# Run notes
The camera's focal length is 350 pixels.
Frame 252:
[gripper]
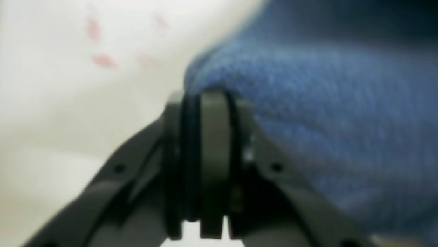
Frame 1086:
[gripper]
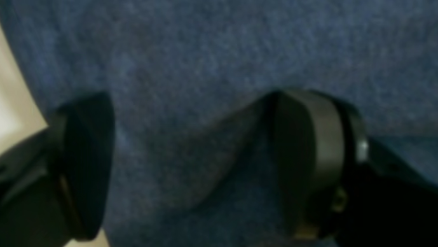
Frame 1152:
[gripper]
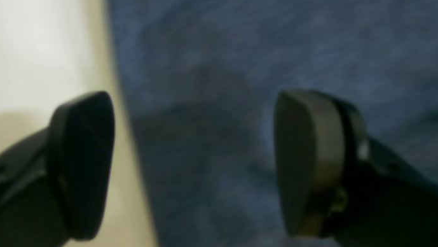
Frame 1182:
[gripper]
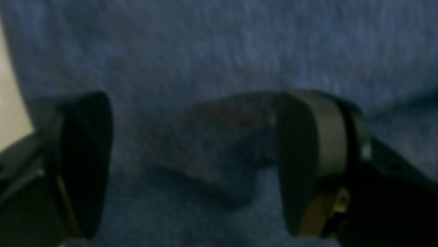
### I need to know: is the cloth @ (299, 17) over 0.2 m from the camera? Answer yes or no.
no

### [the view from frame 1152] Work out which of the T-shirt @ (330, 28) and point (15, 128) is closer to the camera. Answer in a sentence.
Of the T-shirt @ (330, 28) and point (15, 128), the shallower in depth is the T-shirt @ (330, 28).

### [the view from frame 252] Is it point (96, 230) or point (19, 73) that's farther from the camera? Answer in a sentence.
Comparing point (96, 230) with point (19, 73), the object at greater depth is point (19, 73).

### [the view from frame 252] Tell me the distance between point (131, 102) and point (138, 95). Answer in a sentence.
The segment joining point (131, 102) and point (138, 95) has a length of 0.010 m.

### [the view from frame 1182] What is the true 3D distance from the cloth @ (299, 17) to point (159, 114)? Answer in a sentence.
The estimated distance from point (159, 114) to the cloth @ (299, 17) is 0.055 m.

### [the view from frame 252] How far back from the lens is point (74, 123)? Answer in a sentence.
From where the picture was taken, point (74, 123) is about 0.371 m away.

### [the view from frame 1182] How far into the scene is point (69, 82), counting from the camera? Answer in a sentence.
The z-distance from the camera to point (69, 82) is 0.111 m.

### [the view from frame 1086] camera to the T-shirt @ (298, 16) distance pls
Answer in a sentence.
The distance from the camera to the T-shirt @ (298, 16) is 0.103 m.

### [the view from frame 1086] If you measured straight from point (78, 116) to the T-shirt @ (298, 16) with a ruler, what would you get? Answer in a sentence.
The vector from point (78, 116) to the T-shirt @ (298, 16) has a length of 0.068 m.

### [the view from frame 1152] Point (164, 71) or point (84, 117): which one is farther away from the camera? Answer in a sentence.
Of the two, point (164, 71) and point (84, 117), the farther is point (164, 71).

